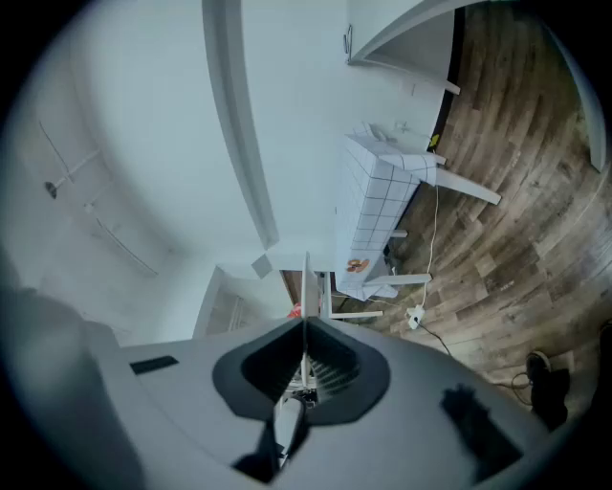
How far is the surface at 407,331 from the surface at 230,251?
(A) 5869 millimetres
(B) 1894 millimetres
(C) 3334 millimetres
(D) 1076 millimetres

B

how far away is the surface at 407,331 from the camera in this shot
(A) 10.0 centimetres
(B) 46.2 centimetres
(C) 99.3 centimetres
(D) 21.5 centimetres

C

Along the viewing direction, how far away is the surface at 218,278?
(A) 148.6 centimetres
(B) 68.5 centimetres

A

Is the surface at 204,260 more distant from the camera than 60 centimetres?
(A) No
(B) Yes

B

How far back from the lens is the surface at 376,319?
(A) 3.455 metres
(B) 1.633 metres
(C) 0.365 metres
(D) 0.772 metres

B

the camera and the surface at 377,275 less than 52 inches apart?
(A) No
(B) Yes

B

